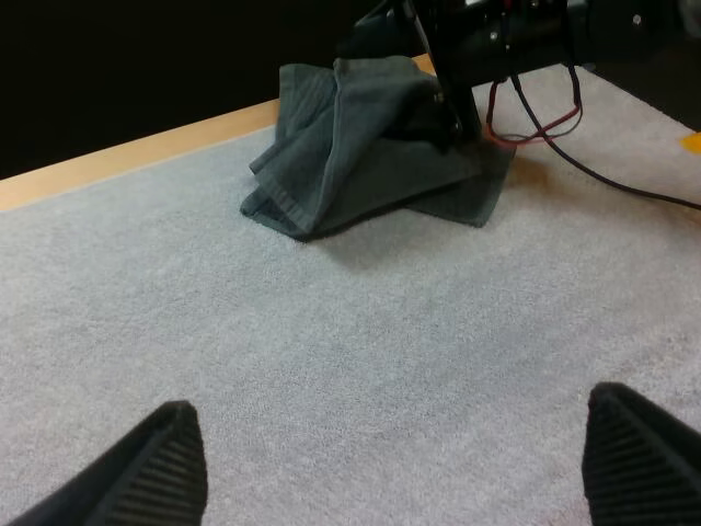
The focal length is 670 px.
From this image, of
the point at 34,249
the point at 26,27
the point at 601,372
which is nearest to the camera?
the point at 601,372

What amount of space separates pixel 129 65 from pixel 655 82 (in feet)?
2.075

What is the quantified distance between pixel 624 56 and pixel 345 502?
1.227 ft

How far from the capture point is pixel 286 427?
474 millimetres

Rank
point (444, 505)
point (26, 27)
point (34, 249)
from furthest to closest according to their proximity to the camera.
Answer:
point (26, 27), point (34, 249), point (444, 505)

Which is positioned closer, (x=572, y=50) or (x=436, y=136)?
(x=572, y=50)

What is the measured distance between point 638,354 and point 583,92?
0.410 metres

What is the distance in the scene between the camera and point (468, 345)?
52.7 cm

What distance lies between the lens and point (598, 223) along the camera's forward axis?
2.084 feet

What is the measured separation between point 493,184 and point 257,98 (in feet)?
1.139

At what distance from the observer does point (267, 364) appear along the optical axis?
0.514 meters

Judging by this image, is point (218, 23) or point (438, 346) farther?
point (218, 23)

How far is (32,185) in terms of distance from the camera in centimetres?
68.0

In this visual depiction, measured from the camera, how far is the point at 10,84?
776mm

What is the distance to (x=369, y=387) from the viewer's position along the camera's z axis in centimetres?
49.8

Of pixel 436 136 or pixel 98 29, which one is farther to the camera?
pixel 98 29

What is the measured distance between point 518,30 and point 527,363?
256mm

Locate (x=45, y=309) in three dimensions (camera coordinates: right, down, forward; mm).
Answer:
(-264, 29, 556)

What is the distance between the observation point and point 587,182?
2.235 ft

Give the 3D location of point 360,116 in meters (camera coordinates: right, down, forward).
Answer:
(-0.004, -0.144, 0.608)

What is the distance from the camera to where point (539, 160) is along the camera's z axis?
0.709 meters

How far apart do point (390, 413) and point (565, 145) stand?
401 millimetres

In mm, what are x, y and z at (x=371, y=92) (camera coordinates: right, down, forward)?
(6, -174, 638)
